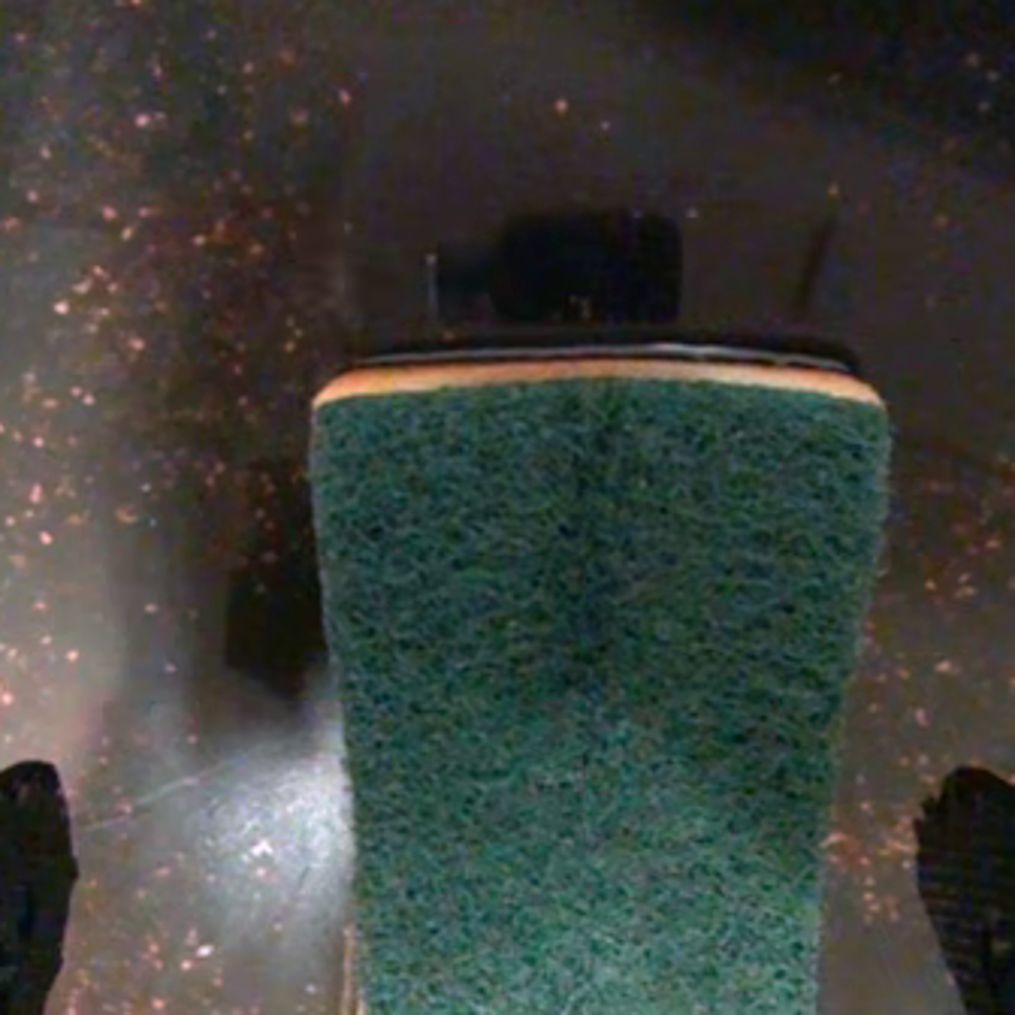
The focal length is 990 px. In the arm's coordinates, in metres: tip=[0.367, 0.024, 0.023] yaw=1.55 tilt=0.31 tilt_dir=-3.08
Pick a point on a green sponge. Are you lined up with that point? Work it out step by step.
Green sponge: at (599, 681)
Going straight down, the gripper lands at: (487, 812)
Offset right in the image ≈ 0.011 m
Offset up in the image ≈ 0.014 m
Image right, in the arm's axes = (cos(yaw), sin(yaw)) = (cos(1.55), sin(1.55)) = (0.021, 1.000)
Image up, in the arm's axes = (-sin(yaw), cos(yaw)) = (-1.000, 0.021)
Move = offset right * image right + offset up * image up = 0.011 * (0.021, 1.000) + 0.014 * (-1.000, 0.021) = (-0.014, 0.011) m
Target = tip + move = (0.367, 0.024) + (-0.014, 0.011) = (0.353, 0.035) m
Length of the move = sqrt((-0.014)^2 + 0.011^2) = 0.018 m
Lined up (within 0.02 m)? 0.018 < 0.02, so yes
